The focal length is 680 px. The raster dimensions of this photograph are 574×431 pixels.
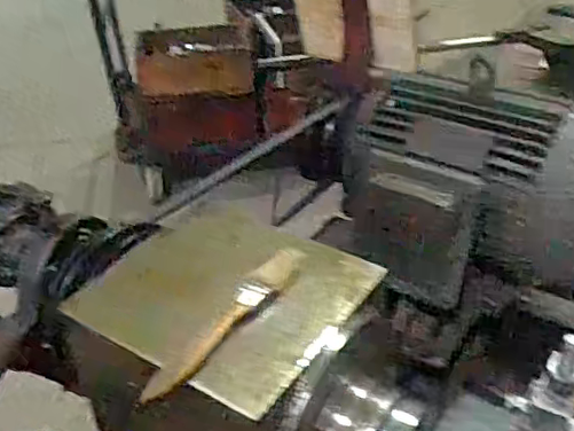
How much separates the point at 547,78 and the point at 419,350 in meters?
0.751

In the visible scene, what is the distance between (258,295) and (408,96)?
0.367 meters

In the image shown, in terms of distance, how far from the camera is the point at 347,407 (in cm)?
44.0

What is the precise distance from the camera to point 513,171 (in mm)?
649

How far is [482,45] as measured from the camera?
1252 mm

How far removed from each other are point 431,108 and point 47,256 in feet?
1.355

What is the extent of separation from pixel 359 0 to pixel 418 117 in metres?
0.295

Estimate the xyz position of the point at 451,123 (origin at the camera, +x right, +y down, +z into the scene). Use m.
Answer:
(0.172, -0.096, 0.712)

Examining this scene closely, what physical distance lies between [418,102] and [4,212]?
0.431m

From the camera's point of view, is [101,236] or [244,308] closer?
[244,308]

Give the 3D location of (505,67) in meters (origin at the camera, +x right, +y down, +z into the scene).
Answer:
(0.406, -0.275, 1.266)

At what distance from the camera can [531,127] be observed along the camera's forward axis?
2.225ft

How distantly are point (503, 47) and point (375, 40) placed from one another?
39.5 cm

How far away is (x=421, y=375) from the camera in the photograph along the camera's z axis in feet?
2.380

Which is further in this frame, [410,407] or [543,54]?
[543,54]

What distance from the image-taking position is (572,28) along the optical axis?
1352 mm

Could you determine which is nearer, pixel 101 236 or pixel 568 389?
pixel 568 389

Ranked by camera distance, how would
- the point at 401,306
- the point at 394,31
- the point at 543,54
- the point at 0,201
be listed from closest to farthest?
the point at 0,201 → the point at 401,306 → the point at 394,31 → the point at 543,54

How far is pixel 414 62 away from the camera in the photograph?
987 mm

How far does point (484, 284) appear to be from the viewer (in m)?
0.716

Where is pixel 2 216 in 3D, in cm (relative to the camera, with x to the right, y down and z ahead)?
(-26.4, 0.1, 63.6)

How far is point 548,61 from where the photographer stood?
49.21 inches

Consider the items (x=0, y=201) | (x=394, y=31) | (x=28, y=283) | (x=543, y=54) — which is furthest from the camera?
(x=543, y=54)
